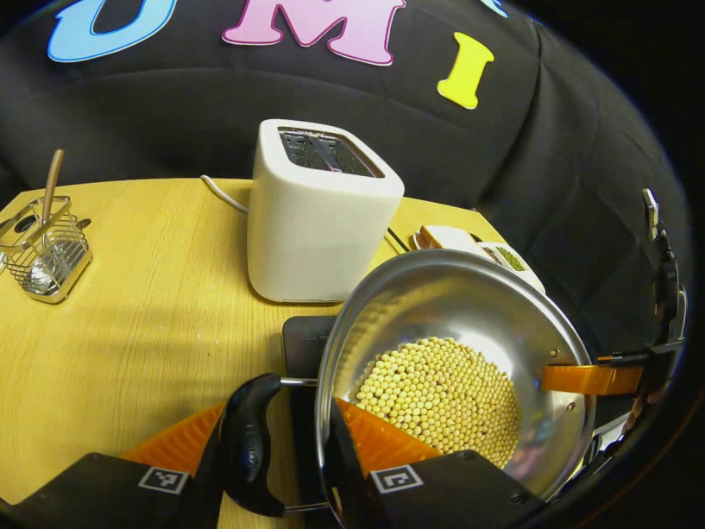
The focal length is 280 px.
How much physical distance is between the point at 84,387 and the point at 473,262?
37.2 cm

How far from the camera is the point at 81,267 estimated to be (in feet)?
0.704

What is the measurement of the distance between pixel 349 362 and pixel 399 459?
0.338 ft

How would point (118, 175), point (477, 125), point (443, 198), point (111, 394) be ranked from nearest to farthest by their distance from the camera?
1. point (111, 394)
2. point (118, 175)
3. point (477, 125)
4. point (443, 198)

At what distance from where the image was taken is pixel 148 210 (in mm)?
343

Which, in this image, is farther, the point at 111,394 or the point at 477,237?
the point at 477,237

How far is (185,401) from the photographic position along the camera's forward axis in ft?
0.583

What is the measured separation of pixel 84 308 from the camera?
0.630 ft

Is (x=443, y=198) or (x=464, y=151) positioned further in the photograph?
(x=443, y=198)

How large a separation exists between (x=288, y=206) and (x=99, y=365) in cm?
24.2

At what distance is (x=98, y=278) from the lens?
8.92 inches

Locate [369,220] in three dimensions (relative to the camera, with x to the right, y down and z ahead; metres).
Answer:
(0.015, -0.041, 0.229)

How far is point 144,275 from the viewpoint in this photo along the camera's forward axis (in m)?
0.258

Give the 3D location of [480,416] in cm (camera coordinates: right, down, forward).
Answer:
(12.1, 14.0, 18.7)

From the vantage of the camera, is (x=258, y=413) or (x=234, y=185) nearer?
(x=258, y=413)

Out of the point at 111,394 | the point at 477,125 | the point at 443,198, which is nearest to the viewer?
the point at 111,394

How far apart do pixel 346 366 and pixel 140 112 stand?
630 millimetres

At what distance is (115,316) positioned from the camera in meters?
0.206

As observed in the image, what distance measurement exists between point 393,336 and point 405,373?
36 millimetres

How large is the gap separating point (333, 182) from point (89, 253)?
313 mm

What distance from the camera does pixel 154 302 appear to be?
0.782 ft

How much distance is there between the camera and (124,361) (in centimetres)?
17.8

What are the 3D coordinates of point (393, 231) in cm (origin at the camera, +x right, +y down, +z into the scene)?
(6.3, -5.6, 42.1)
